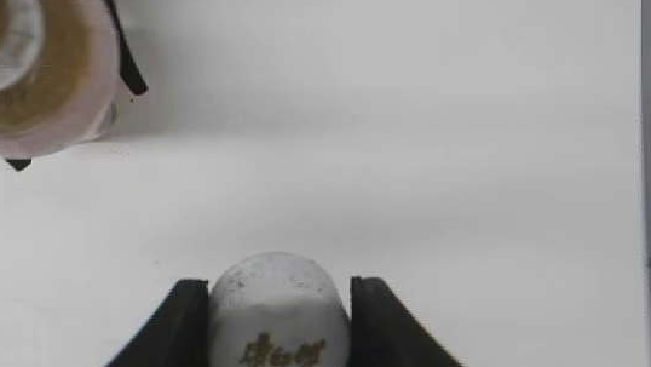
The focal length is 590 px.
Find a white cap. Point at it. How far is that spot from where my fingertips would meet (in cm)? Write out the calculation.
Where the fingertips would meet: pixel (281, 323), depth ≈ 12.1 cm
White cap: pixel (278, 333), depth ≈ 10.7 cm
Ahead = object depth − fingertip depth = 10.7 − 12.1 = -1.4 cm
Right of the fingertips ≈ 0.0 cm
Down from the fingertips ≈ -0.1 cm
Straight-line distance = √(ahead² + right² + down²) = √((-1.4)² + 0.0² + (-0.1)²) = 1.4 cm
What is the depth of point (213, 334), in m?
0.110
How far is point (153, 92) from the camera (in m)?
0.345
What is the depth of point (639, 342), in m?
0.413
